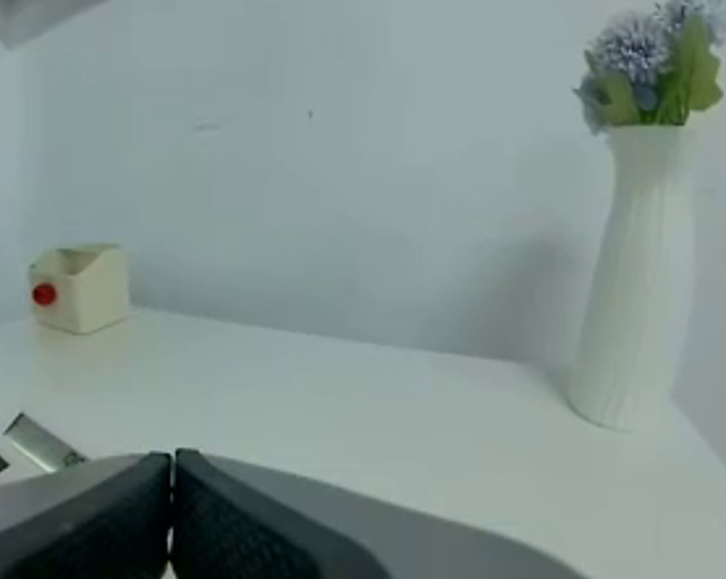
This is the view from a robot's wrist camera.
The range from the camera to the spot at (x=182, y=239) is 24.2 inches.
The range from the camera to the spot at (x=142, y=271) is 25.3 inches.
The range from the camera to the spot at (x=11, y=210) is 26.0 inches.
